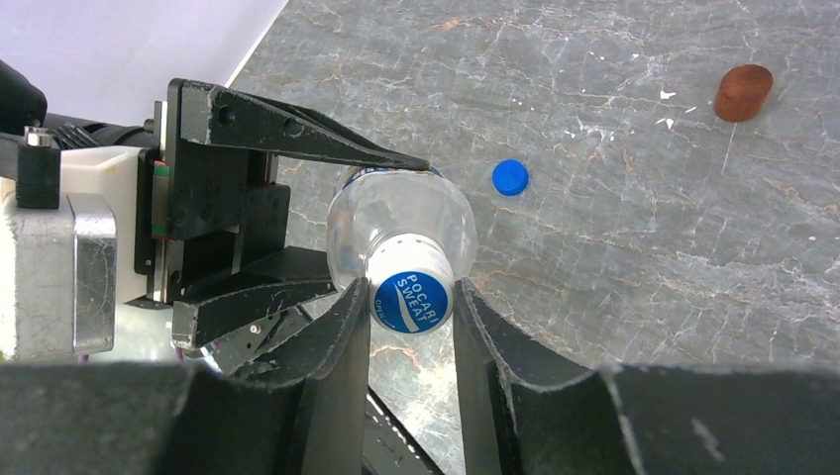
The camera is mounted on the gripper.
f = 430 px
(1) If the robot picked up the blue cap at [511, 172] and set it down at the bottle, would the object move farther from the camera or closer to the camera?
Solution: Closer
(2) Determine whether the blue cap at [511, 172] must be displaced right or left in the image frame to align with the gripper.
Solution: Left
